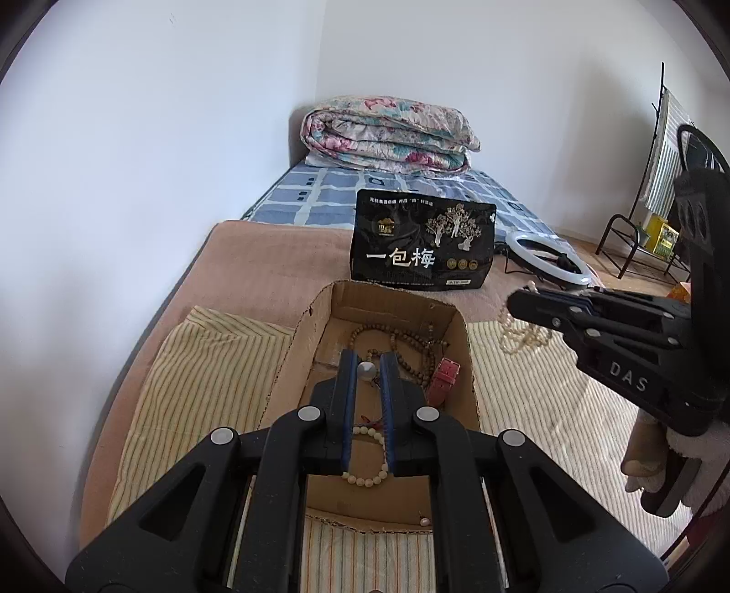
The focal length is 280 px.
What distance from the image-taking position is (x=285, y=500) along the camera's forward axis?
0.046 meters

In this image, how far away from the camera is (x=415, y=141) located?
40.28 inches

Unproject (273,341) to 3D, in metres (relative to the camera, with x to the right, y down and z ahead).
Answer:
(-0.115, 0.066, 0.330)

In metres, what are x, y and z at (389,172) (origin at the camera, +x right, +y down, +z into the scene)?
(0.098, -0.479, 1.096)

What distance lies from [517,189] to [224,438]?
1.981 meters

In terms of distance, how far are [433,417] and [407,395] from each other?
0.016 meters

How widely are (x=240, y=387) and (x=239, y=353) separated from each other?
5.0 cm

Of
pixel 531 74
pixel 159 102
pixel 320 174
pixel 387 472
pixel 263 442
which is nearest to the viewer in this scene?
pixel 263 442

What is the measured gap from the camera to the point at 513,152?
4.747ft

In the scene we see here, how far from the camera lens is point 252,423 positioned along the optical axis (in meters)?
0.240

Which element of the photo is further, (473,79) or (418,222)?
(473,79)

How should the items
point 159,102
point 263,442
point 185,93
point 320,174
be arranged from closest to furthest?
1. point 263,442
2. point 159,102
3. point 185,93
4. point 320,174

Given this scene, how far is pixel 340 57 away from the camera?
3.741ft

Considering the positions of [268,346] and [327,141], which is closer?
[268,346]

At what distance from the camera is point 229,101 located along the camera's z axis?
0.452 metres

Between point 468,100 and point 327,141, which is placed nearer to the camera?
point 327,141

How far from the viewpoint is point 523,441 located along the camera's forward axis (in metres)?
0.062

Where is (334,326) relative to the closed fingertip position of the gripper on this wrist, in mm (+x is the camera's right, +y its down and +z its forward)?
(-40, 14, 228)

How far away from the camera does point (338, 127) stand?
3.185 ft

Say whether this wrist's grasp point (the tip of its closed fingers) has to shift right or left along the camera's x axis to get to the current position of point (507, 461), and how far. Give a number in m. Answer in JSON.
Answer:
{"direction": "right", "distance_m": 0.037}

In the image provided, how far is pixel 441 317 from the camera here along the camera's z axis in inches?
13.62

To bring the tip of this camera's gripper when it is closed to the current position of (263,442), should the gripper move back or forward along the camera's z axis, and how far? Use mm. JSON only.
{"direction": "back", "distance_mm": 60}

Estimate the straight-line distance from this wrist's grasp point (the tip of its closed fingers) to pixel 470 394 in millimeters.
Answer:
165

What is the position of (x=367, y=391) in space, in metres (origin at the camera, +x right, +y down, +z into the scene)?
(0.001, 0.111, 0.290)

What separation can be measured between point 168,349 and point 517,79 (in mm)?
1953

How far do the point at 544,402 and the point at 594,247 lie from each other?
2.204 meters

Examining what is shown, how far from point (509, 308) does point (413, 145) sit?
1074 millimetres
